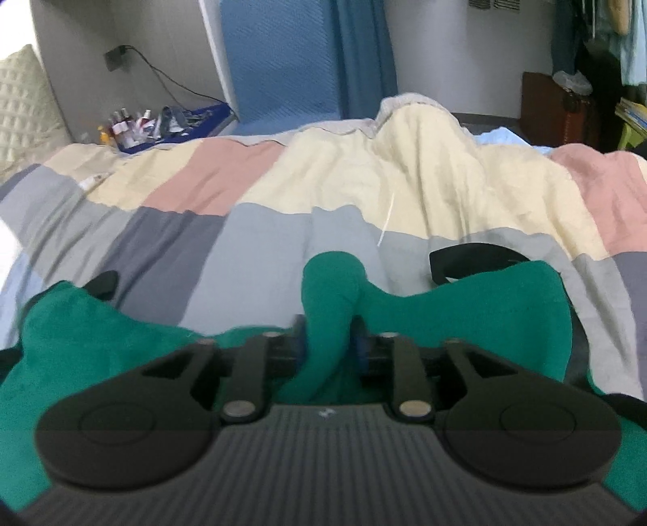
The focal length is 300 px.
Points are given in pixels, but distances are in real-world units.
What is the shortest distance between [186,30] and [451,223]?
46.37 inches

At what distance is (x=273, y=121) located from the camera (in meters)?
1.031

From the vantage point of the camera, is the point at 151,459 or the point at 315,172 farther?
the point at 315,172

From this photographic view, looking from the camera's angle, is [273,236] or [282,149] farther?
[282,149]

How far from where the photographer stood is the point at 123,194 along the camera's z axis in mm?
402

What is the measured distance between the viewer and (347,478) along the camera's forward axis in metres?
0.038

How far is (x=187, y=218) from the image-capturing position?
33.6cm

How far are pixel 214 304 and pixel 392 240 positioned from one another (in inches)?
6.21

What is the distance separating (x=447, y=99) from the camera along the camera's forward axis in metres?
1.842

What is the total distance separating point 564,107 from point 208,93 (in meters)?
1.789

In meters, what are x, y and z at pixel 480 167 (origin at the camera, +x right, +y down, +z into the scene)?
(0.148, -0.084, 0.260)

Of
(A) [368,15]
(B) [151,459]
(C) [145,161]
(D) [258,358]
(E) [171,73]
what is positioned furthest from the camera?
(A) [368,15]

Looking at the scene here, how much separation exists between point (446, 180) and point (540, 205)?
0.099 meters

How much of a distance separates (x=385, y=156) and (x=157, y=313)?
0.955 feet

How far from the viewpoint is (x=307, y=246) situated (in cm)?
26.7

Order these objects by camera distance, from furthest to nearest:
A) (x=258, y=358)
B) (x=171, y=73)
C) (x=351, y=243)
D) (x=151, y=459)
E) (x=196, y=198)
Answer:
1. (x=171, y=73)
2. (x=196, y=198)
3. (x=351, y=243)
4. (x=258, y=358)
5. (x=151, y=459)

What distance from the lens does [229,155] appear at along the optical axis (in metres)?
0.425

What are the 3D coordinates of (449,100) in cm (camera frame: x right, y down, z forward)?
(86.1, -109.4, 184.5)

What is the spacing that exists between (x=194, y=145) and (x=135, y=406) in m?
0.526

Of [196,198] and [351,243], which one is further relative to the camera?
[196,198]

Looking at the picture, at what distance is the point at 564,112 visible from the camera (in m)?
1.114

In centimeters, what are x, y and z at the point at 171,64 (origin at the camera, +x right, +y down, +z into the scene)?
(-63.2, -75.3, 90.8)

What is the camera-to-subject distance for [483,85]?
66.66 inches
